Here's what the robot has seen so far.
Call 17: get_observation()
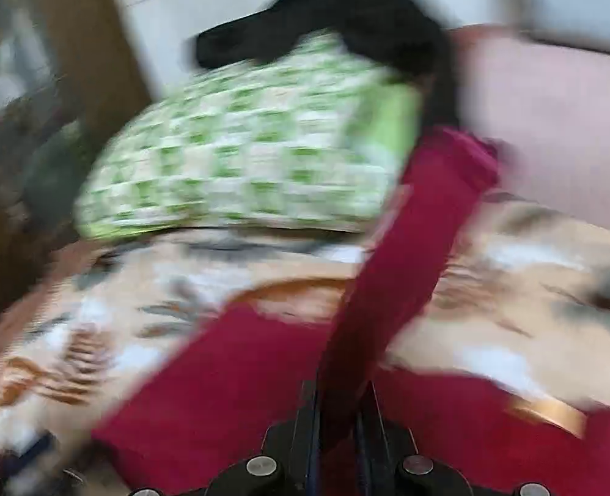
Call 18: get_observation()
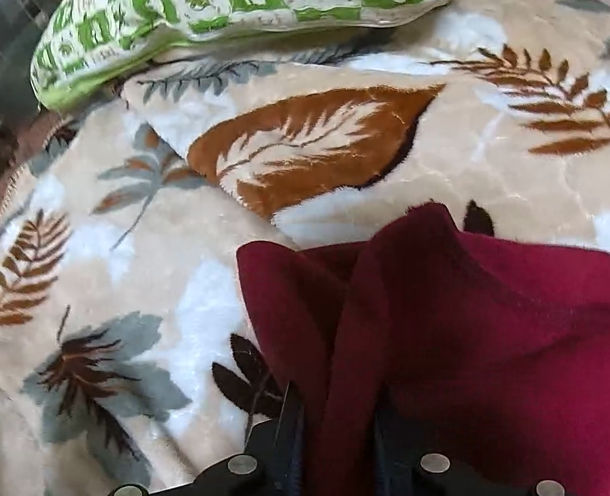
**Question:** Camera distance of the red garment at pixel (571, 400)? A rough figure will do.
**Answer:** about 9 centimetres

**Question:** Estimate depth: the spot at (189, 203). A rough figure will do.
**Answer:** about 24 centimetres

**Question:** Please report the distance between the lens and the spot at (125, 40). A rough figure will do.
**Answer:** about 29 centimetres

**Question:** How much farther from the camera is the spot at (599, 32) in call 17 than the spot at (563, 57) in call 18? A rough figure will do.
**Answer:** 9 centimetres

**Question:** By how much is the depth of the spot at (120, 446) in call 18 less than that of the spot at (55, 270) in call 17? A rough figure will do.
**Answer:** 42 centimetres

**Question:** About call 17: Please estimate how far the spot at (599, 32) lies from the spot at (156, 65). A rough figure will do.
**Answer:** about 108 centimetres

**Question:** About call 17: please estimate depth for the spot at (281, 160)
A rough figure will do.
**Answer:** about 38 centimetres

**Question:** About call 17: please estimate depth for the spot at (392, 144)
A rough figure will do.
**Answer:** about 41 centimetres

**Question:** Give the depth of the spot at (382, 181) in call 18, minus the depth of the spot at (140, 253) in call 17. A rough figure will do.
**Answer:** -35 centimetres

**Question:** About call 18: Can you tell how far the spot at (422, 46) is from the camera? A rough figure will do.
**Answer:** about 26 centimetres

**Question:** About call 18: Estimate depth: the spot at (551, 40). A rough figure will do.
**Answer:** about 21 centimetres

